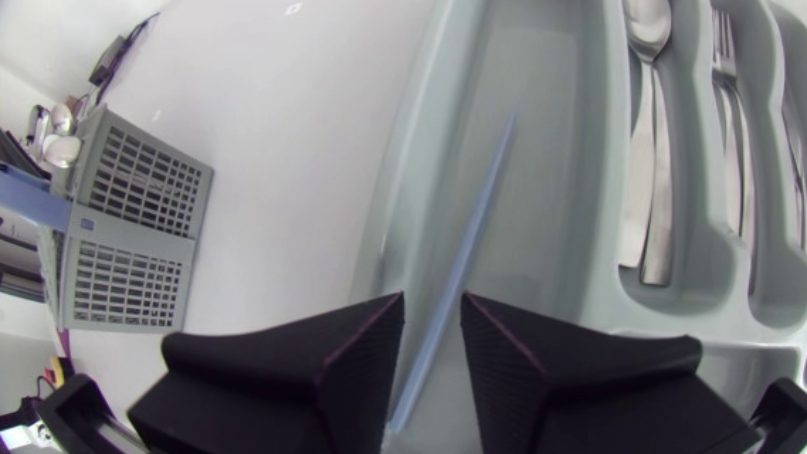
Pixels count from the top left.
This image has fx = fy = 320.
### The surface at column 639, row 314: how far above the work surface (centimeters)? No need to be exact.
Approximately 5 centimeters.

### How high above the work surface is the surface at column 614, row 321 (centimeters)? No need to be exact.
Approximately 5 centimeters.

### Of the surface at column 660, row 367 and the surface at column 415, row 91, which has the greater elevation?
The surface at column 660, row 367.

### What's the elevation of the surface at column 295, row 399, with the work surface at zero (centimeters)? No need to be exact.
Approximately 12 centimeters.

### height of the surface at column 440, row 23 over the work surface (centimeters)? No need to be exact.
Approximately 5 centimeters.

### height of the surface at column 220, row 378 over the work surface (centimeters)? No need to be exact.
Approximately 12 centimeters.

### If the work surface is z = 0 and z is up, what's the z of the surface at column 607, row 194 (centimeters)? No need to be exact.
Approximately 5 centimeters.

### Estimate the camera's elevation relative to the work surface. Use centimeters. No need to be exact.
Approximately 16 centimeters.

